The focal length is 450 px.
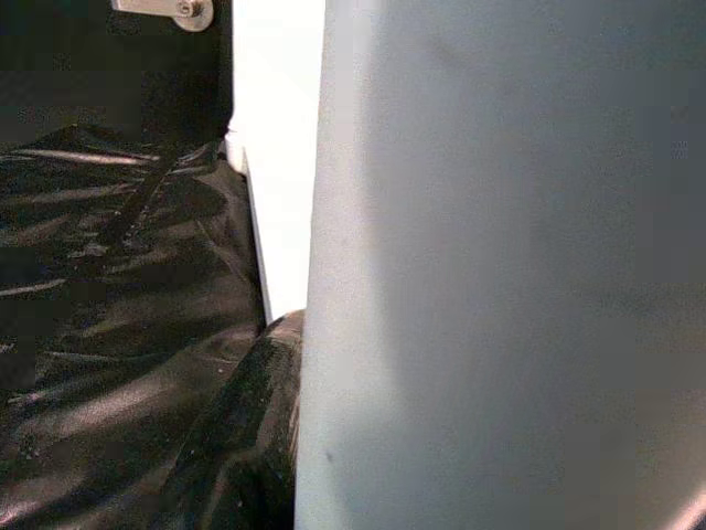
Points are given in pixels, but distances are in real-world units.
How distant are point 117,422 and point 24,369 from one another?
54 millimetres

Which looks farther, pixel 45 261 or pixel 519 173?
pixel 45 261

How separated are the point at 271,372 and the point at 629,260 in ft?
0.17

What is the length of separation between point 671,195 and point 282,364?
0.06 m

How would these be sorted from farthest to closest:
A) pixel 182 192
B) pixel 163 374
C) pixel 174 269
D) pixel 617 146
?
pixel 182 192, pixel 174 269, pixel 163 374, pixel 617 146

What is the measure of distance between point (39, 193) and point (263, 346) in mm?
353

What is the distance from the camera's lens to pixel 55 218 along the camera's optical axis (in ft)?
1.03

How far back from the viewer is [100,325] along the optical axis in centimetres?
23.5

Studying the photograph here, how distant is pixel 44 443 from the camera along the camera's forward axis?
0.574ft

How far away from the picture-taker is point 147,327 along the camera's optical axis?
24.2cm

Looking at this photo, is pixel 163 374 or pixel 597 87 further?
pixel 163 374

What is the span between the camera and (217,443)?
0.199ft

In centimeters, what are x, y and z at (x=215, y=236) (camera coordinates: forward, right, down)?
(33.6, -10.7, -2.0)

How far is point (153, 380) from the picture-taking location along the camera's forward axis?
214 millimetres

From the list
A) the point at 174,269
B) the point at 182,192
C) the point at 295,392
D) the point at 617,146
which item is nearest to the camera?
the point at 617,146

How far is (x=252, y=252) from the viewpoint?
331 millimetres

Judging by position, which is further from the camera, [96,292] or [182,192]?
[182,192]

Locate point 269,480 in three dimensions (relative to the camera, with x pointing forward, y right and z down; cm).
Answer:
(6.1, -1.2, 3.0)

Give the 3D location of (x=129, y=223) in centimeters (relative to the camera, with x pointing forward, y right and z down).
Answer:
(32.8, -16.8, -2.9)

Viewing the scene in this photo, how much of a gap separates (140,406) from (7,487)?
0.170 ft

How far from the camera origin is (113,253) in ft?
0.95

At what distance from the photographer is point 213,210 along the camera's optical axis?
14.55 inches

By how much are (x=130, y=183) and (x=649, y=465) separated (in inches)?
16.26
